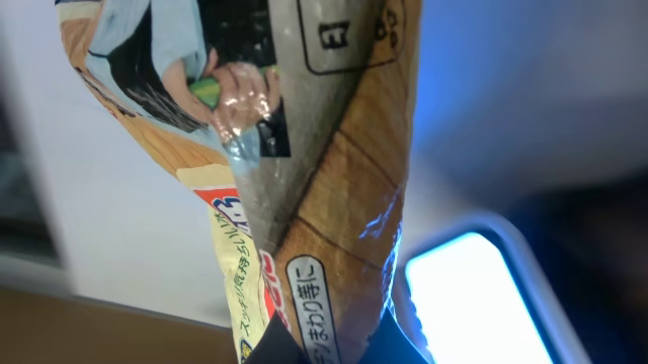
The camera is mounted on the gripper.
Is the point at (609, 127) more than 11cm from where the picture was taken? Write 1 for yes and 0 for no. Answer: 1
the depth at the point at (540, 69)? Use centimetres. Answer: It's 16.4cm away.
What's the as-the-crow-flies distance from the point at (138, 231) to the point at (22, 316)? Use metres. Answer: Approximately 0.433m.
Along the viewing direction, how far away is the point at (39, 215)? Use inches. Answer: It's about 17.7in away.
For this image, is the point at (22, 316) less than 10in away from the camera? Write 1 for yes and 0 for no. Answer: 0
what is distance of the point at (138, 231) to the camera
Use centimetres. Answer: Its depth is about 43.8cm.
